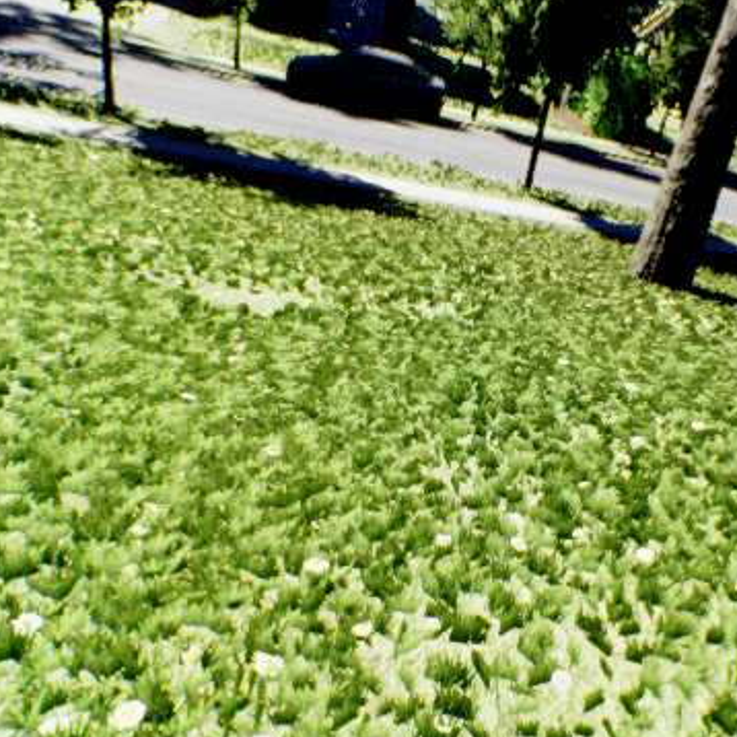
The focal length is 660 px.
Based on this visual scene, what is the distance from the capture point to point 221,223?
7345 millimetres

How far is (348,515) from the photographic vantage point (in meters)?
2.44

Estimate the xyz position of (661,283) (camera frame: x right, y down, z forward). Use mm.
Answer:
(3779, -1100, 7967)

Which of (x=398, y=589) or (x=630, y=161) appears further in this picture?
(x=630, y=161)

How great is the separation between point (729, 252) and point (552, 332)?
31.0 ft

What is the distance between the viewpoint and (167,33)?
1084 inches

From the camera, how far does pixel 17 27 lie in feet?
72.6

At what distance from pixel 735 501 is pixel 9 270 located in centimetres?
446

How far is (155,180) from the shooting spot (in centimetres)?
923

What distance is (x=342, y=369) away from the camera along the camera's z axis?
3742 mm

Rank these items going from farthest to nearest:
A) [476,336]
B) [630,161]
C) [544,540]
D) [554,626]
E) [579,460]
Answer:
[630,161] → [476,336] → [579,460] → [544,540] → [554,626]

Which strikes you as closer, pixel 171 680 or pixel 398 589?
pixel 171 680

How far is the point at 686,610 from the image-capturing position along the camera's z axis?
2.18m

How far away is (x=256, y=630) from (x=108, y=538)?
25.4 inches

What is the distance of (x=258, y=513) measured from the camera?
2.46m

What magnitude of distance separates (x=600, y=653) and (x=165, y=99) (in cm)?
1671

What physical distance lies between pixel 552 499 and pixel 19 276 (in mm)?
3525

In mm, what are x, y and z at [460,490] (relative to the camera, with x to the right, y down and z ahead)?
(408, 531, 2807)

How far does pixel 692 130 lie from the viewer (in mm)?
7343

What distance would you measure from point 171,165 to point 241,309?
7011 millimetres

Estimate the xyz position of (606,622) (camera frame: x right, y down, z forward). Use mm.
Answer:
(790, 844, 2058)

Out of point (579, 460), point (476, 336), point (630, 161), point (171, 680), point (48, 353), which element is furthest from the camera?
point (630, 161)
